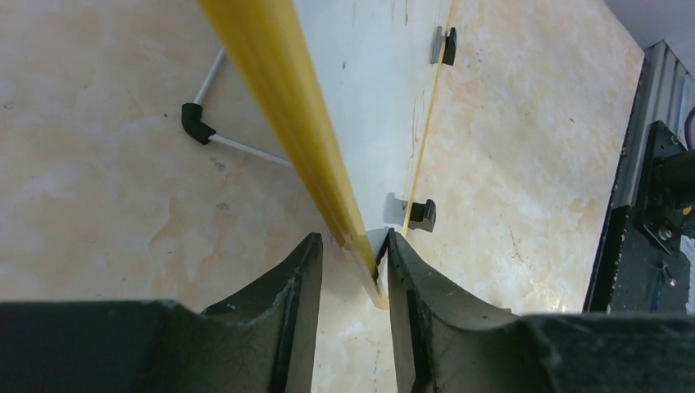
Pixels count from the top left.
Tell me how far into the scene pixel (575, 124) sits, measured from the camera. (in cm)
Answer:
40.2 cm
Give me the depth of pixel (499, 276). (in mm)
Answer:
285 mm
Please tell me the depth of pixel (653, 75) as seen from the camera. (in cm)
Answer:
54.4 cm
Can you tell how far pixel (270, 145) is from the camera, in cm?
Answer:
22.6 cm
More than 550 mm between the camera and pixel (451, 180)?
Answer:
No
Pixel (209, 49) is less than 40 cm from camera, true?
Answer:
Yes
